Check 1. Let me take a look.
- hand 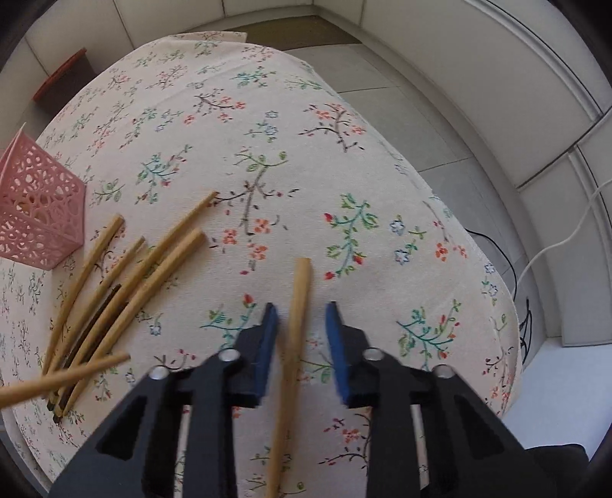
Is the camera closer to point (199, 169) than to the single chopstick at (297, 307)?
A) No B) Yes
A)

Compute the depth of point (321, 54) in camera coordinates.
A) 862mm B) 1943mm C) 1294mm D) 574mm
D)

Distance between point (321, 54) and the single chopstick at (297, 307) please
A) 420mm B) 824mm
B)

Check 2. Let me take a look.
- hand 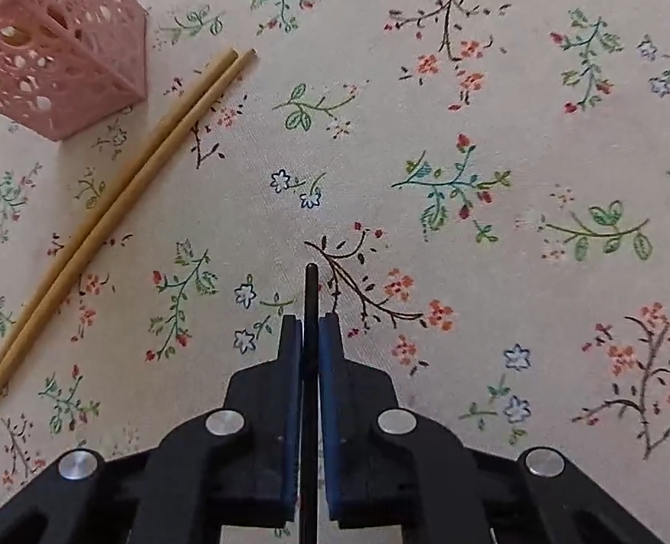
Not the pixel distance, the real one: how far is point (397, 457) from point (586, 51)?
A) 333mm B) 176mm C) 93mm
B)

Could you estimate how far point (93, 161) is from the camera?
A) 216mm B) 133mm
A)

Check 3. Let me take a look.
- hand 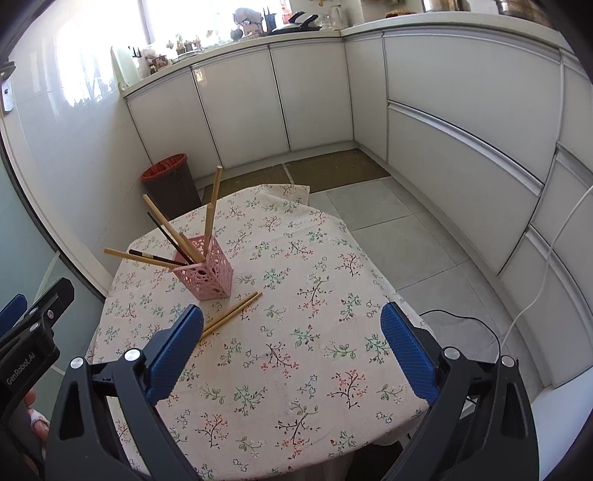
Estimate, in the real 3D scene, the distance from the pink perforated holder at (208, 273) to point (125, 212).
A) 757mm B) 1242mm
A)

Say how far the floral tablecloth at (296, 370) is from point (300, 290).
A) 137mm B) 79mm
A)

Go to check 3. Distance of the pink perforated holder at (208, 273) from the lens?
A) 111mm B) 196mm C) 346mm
C)

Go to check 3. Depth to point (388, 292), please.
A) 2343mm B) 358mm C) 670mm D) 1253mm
B)

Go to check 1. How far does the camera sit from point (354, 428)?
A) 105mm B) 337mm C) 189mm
A)

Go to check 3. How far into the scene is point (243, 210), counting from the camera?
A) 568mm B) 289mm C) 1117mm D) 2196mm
A)

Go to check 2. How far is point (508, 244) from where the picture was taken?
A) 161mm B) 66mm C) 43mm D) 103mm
A)

